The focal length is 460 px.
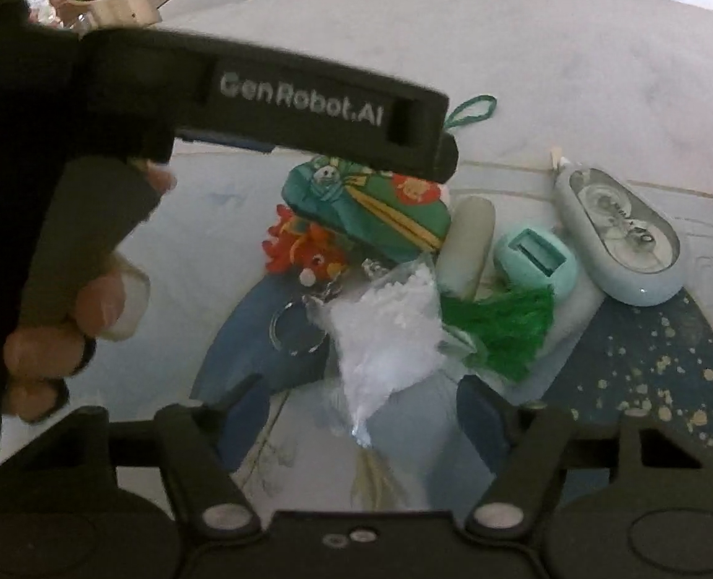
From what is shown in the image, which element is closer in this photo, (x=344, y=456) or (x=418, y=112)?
(x=418, y=112)

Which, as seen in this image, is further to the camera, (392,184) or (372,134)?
(392,184)

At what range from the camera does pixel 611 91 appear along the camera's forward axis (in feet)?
0.838

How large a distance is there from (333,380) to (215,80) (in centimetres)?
14.1

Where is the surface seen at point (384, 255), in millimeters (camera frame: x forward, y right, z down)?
(202, 12, -15)

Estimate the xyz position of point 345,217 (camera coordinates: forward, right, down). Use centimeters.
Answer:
(20.2, -0.5, -3.2)

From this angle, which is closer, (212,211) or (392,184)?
(392,184)

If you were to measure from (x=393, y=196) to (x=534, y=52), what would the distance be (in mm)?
208

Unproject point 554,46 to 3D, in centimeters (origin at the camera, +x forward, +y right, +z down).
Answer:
(29.7, 15.2, -18.7)

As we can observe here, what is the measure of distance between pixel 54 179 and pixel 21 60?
33mm

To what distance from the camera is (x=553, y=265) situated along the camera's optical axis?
7.20 inches

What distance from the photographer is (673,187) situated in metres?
0.204

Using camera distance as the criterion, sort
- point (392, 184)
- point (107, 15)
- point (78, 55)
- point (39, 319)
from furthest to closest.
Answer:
point (107, 15)
point (392, 184)
point (39, 319)
point (78, 55)

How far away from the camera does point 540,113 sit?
0.257 metres

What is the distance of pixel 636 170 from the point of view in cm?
21.7

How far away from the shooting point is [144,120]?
86mm

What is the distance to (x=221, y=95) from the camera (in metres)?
0.084

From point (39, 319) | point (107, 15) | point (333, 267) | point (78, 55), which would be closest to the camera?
point (78, 55)

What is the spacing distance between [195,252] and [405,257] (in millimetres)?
133

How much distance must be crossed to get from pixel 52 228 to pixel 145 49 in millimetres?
54

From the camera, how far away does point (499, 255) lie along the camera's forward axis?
19.0 centimetres

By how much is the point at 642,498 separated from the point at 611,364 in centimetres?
12.8

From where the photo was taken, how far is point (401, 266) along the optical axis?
192 mm
